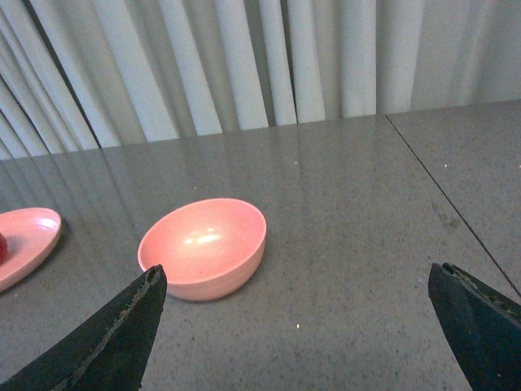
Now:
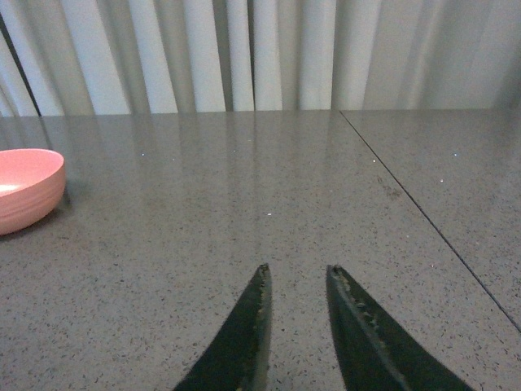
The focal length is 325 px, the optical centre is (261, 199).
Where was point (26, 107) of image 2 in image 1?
[88, 140]
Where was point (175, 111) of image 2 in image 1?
[220, 131]
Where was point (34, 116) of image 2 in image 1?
[95, 148]
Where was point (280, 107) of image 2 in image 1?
[323, 117]
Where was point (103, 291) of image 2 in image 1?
[179, 350]
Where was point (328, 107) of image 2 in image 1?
[373, 112]
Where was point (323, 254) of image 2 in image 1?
[380, 305]
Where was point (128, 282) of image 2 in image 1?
[199, 340]
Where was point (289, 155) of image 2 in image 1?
[337, 179]
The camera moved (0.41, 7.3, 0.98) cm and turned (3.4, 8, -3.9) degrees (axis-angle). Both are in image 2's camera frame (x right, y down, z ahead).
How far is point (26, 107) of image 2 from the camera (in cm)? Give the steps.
In image 1: (88, 140)
Lens distortion: small
Without the rotation = (88, 140) rotated by (-3.4, -8, 3.9) degrees = (31, 141)
Parallax in y = 141 - 107 = 34 px
Pixels from centre = 141 - 199 = -58 px
Depth = (focal length * move down - pixels from centre * move ahead) / parallax = (325 * 7.3 - (-58) * 0.98) / 34 = (2372.5 - (-56.84)) / 34 = 2429.34 / 34 = 71.5 cm
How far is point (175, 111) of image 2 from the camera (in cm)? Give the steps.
In image 1: (220, 131)
Lens distortion: small
Without the rotation = (220, 131) rotated by (-3.4, -8, 3.9) degrees = (178, 145)
Parallax in y = 145 - 111 = 34 px
Pixels from centre = 145 - 199 = -54 px
Depth = (focal length * move down - pixels from centre * move ahead) / parallax = (325 * 7.3 - (-54) * 0.98) / 34 = (2372.5 - (-52.92)) / 34 = 2425.42 / 34 = 71.3 cm
